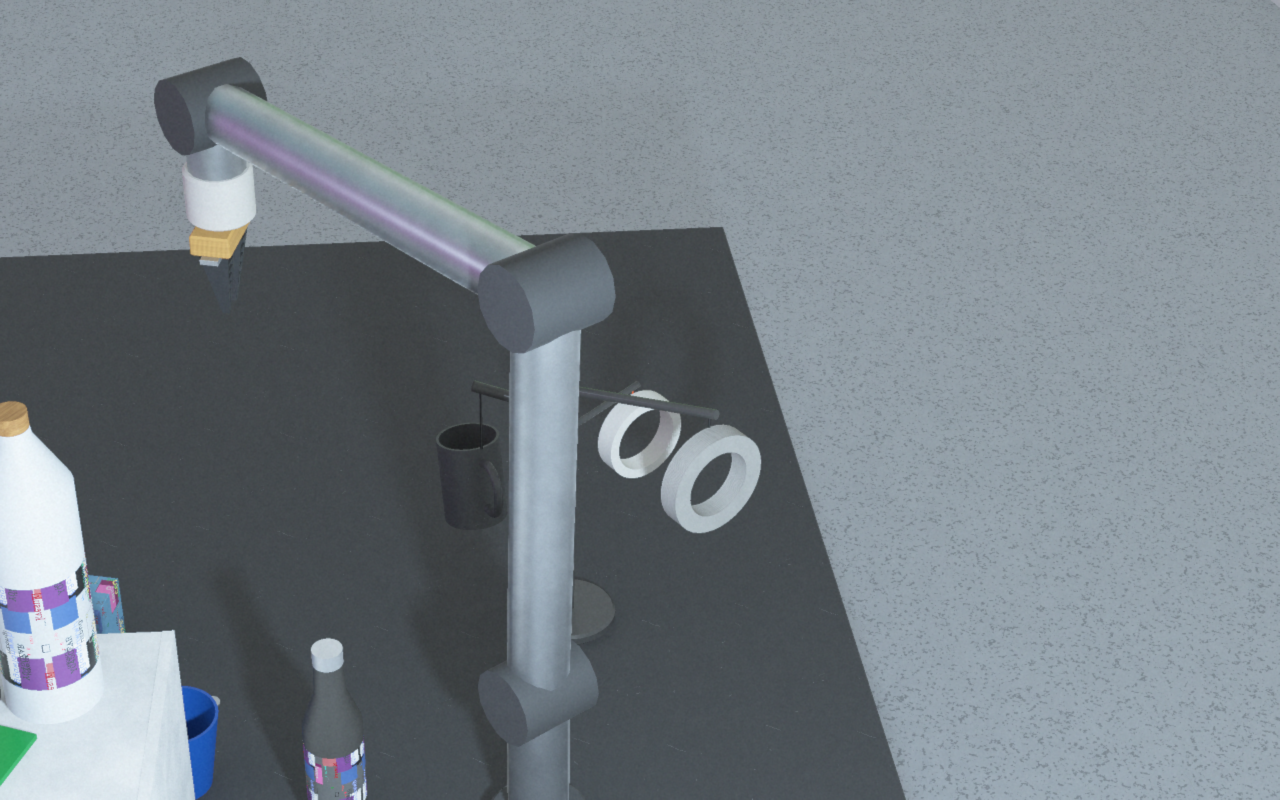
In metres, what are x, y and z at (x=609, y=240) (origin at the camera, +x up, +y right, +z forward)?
(0.236, -0.045, 3.234)

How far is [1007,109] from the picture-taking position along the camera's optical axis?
5.24 m

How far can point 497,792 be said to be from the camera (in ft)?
7.33

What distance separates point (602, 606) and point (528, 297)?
78.3 cm

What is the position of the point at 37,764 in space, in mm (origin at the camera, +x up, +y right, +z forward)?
(-321, -530, 1925)

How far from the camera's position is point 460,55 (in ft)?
17.75

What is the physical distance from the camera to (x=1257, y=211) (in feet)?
15.91

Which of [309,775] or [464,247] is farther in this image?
[309,775]

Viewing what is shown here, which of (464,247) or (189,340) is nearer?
(464,247)

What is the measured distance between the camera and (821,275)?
457.3cm

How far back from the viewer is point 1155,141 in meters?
5.12

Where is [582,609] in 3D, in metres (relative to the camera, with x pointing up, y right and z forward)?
(-0.240, -0.066, 2.506)

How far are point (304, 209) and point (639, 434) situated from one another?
6.929 feet

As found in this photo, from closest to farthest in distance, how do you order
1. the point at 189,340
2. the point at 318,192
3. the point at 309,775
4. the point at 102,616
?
the point at 318,192 → the point at 309,775 → the point at 102,616 → the point at 189,340

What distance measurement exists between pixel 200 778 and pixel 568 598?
484mm

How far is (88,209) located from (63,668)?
9.658 ft

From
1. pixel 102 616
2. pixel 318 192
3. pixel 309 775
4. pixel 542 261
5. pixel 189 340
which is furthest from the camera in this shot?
pixel 189 340

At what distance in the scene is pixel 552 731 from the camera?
211.4cm

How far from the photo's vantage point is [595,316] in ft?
6.08

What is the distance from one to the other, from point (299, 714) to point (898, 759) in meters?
1.28

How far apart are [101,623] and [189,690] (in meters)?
0.17

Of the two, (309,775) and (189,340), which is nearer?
(309,775)

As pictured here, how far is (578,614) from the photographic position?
2.50 metres
